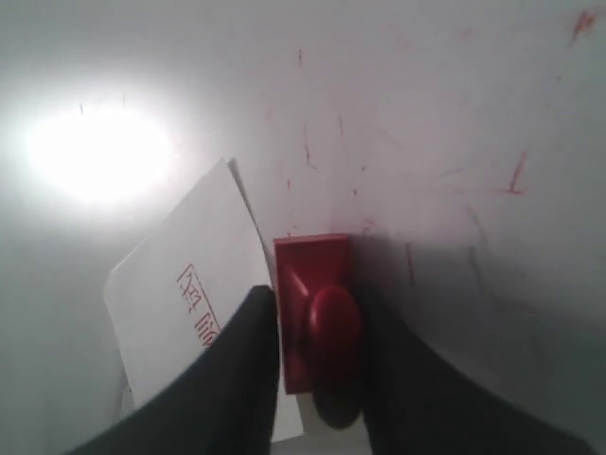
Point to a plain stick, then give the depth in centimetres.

Can't see any plain stick.

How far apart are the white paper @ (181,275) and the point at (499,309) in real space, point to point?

Around 13.0 cm.

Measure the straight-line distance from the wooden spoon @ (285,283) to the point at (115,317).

Wooden spoon not visible.

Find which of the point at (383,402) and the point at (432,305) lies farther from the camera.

The point at (432,305).

